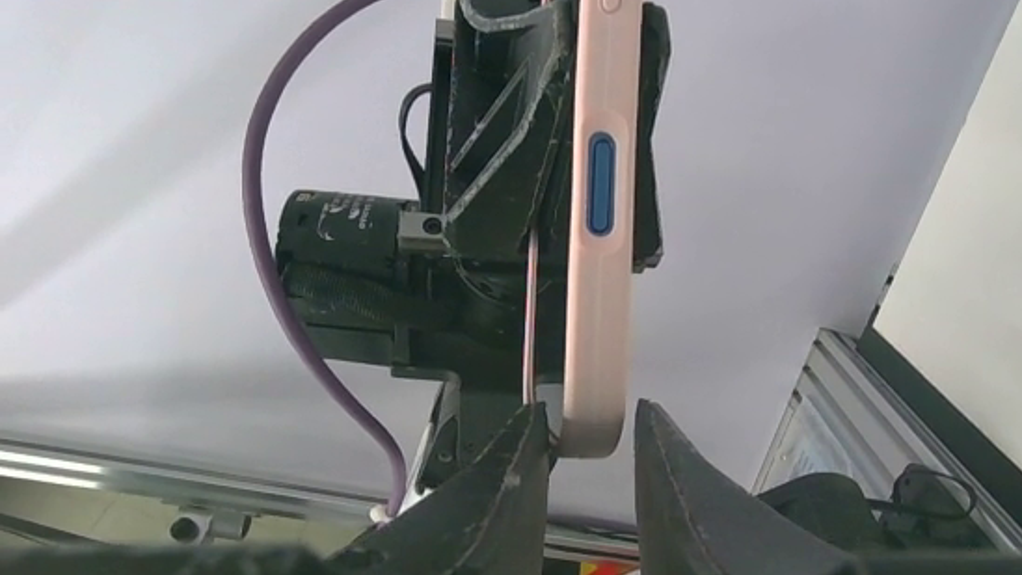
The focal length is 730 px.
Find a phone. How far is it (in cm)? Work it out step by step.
Pixel: (598, 354)
Edges: (574, 165), (634, 167)
Span in pixels = sqrt((634 - 574)**2 + (167 - 165)**2) = 60 px
Actual span ~ 1.1 cm
Distance = focal length * actual span / span in pixels = 730 * 1.1 / 60 = 13.4 cm
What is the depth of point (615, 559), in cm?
78.1
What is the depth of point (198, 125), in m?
0.591
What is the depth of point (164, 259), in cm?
64.1
